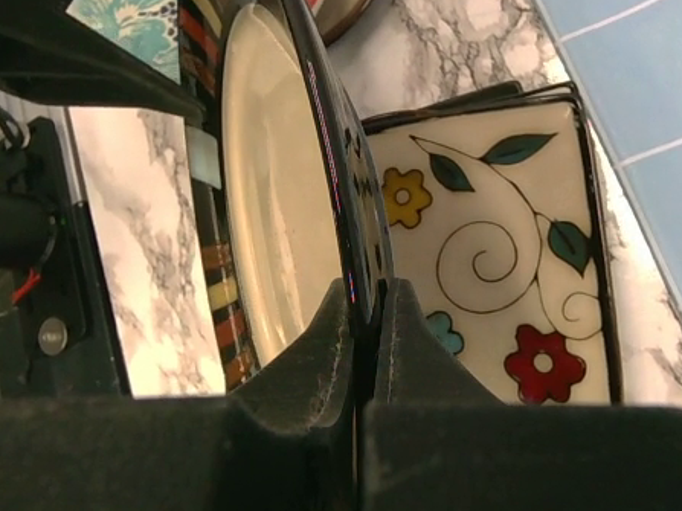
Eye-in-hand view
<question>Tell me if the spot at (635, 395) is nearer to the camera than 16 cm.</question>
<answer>No.</answer>
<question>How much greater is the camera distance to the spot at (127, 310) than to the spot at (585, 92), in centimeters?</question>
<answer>~15.9 cm.</answer>
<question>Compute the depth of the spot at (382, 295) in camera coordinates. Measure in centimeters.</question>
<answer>~13.0 cm.</answer>
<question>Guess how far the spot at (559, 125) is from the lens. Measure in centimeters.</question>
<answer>~27.9 cm.</answer>
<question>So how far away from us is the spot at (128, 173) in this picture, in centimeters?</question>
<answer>~49.5 cm.</answer>
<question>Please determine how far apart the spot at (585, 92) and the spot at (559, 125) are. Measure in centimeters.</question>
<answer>~6.6 cm.</answer>
